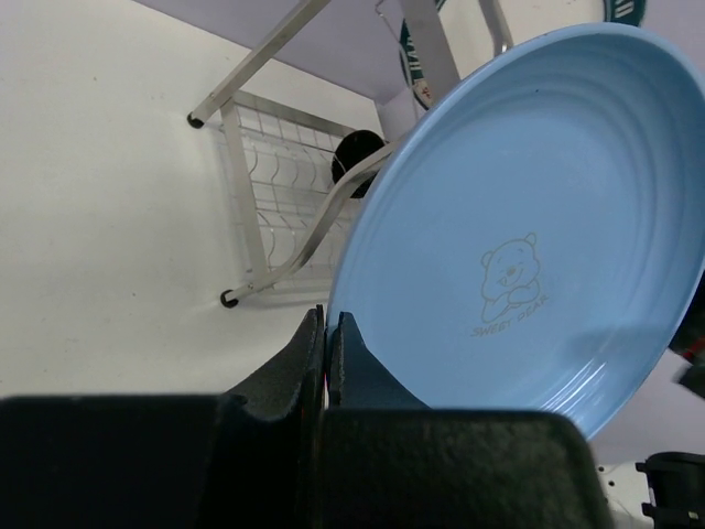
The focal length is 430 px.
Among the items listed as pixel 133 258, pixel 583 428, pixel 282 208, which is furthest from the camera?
pixel 282 208

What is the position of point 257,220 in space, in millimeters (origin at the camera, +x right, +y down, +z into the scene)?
(-118, -58, 543)

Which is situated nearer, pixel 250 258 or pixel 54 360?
pixel 54 360

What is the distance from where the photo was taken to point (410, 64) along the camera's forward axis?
40.7 centimetres

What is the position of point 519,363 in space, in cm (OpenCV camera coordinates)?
(8.5, 4.8, 21.7)

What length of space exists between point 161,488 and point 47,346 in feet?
1.531

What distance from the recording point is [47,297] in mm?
415

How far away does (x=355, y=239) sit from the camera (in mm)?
133

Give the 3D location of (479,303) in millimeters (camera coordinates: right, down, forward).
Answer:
(57, 16, 189)

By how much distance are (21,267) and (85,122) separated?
0.187 m

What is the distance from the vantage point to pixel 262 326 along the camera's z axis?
0.589 metres

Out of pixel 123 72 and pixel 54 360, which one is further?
pixel 123 72

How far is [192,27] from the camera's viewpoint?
0.656 metres

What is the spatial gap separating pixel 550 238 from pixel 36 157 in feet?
1.636

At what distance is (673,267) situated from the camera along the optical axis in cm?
20.9

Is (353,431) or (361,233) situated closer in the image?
(353,431)

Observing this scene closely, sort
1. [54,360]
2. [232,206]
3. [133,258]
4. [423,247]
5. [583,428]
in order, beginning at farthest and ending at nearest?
[232,206] > [133,258] > [54,360] > [583,428] > [423,247]

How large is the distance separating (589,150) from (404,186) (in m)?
0.087

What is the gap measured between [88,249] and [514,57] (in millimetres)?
465

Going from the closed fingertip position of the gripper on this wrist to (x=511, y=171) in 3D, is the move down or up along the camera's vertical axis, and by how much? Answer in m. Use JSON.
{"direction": "up", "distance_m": 0.054}

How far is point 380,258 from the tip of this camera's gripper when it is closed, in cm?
2.7

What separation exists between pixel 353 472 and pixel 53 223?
0.512 meters

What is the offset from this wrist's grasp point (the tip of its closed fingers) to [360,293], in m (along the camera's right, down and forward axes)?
(0.009, -0.008, 0.003)

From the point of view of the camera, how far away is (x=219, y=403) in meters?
0.039

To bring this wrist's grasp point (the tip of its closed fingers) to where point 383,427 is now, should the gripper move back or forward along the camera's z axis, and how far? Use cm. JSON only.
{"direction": "back", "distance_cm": 11.7}

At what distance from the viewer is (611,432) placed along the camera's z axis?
29.67 inches

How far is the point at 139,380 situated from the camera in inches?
17.84
